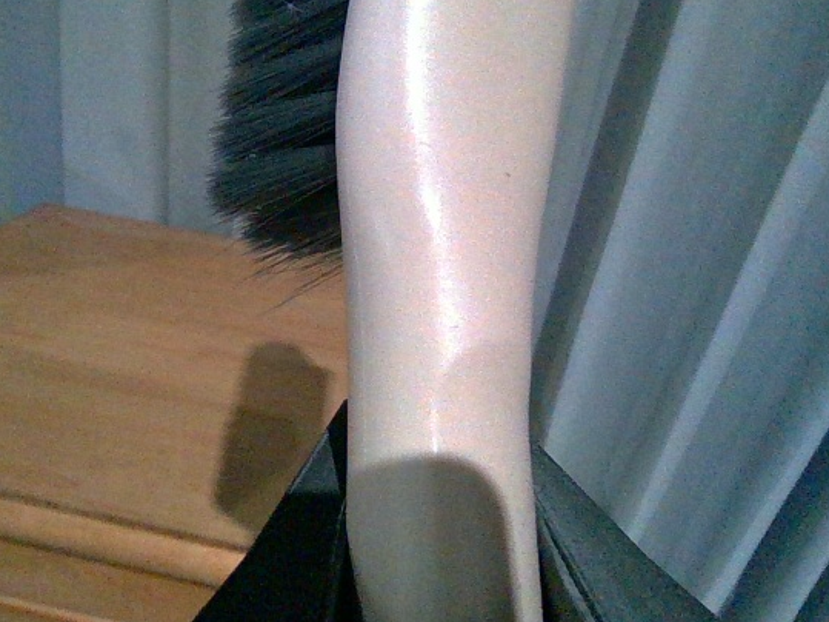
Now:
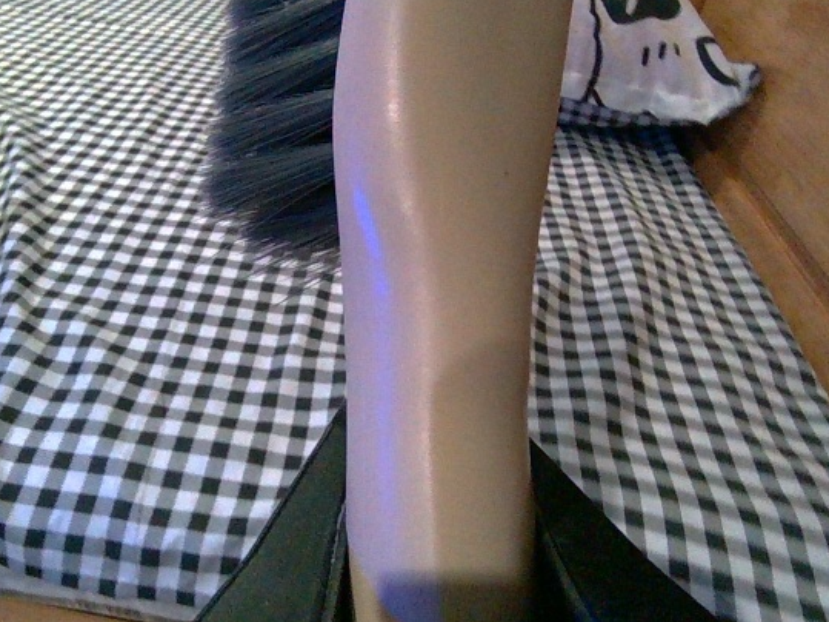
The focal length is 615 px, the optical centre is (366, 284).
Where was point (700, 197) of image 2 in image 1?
hidden
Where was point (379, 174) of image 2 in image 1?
moved
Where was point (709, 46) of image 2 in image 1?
hidden
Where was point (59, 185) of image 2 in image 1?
out of view
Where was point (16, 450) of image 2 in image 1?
out of view
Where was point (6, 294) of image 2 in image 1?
out of view
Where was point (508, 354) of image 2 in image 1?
moved
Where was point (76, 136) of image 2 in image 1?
out of view
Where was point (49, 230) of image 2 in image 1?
out of view
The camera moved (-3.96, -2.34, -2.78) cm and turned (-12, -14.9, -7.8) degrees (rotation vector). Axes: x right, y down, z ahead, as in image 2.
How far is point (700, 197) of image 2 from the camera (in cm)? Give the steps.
Same point in image 1: hidden, so can't triangulate
Estimated depth ≈ 64.8 cm
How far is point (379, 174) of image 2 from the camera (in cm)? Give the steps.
Same point in image 1: it moved, so can't triangulate
Estimated depth ≈ 7.5 cm
